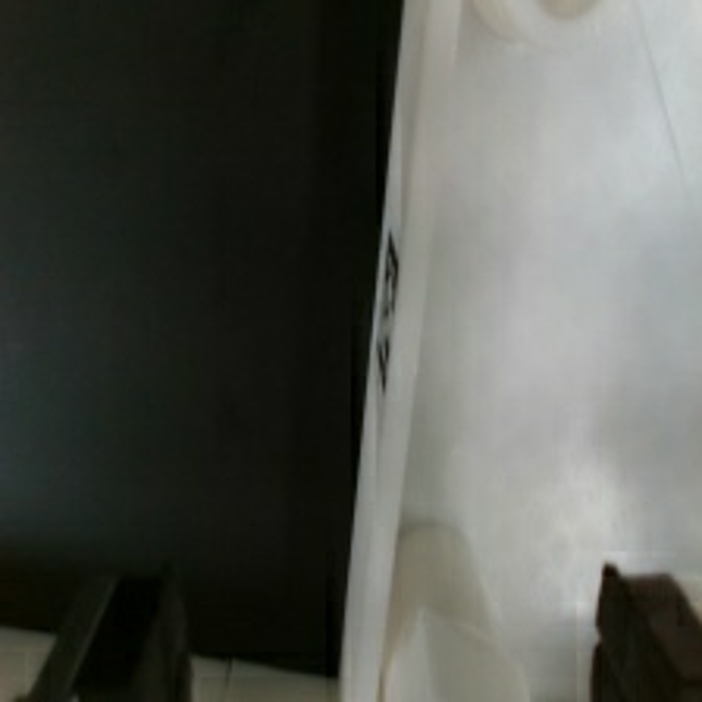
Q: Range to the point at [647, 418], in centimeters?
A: 15.3 cm
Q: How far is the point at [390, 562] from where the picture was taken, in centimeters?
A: 13.2 cm
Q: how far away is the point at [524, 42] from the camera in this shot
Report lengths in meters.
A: 0.126 m
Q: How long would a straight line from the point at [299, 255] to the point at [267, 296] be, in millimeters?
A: 11 mm
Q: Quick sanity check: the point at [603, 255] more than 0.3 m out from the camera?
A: no
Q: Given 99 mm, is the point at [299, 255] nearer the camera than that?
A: no
